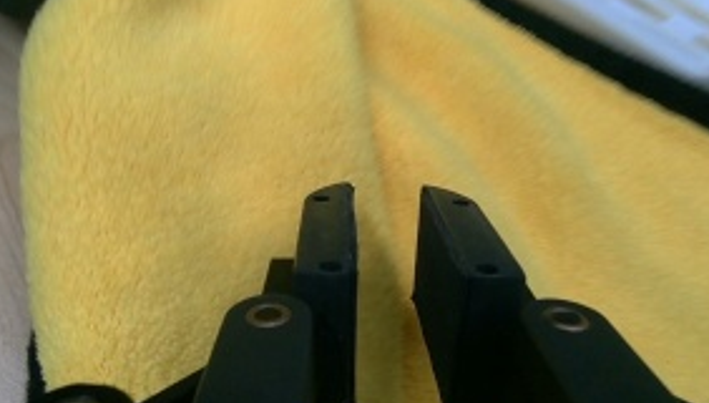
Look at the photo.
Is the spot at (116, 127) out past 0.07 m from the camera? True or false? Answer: true
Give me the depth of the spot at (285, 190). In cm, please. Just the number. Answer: 10.1
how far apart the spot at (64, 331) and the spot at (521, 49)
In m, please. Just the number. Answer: 0.140
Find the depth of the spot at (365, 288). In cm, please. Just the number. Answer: 9.5
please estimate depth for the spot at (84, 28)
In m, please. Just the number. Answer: 0.103
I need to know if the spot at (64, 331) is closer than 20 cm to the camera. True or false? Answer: true
